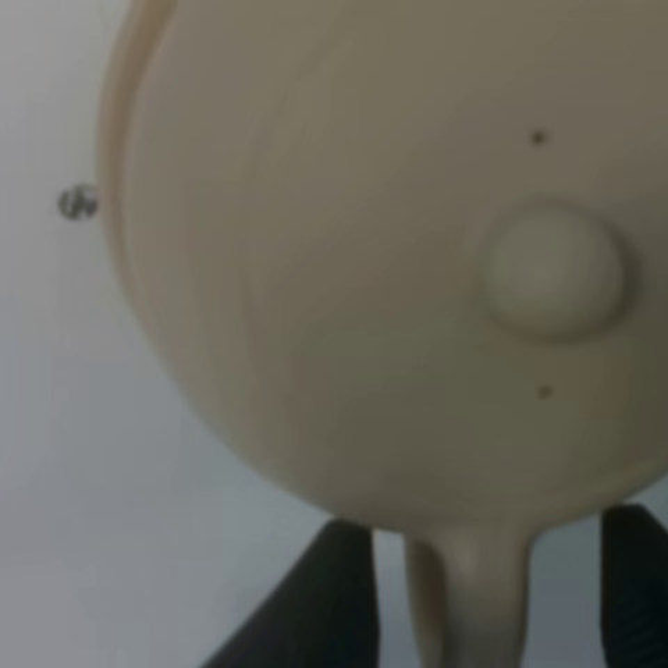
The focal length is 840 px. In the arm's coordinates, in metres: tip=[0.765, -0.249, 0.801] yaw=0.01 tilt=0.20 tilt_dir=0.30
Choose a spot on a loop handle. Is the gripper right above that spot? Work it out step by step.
Loop handle: at (466, 597)
Spot straight below the gripper: (475, 554)
Gap right in the picture ≈ -0.006 m
Gap up in the picture ≈ 0.008 m (measured in the arm's xy plane; from this camera angle, the point appears below the landing spot)
Picture right, in the arm's axes = (cos(yaw), sin(yaw)) = (cos(0.01), sin(0.01)) = (1.000, 0.010)
Picture up, in the arm's axes = (-sin(yaw), cos(yaw)) = (-0.010, 1.000)
Move = gap right * picture right + gap up * picture up = -0.006 * (1.000, 0.010) + 0.008 * (-0.010, 1.000) = (-0.006, 0.008) m
New position = tip + move = (0.765, -0.249) + (-0.006, 0.008) = (0.759, -0.241) m
Length of the move = sqrt((-0.006)^2 + 0.008^2) = 0.010 m
Lined up (within 0.02 m)? 0.010 < 0.02, so yes
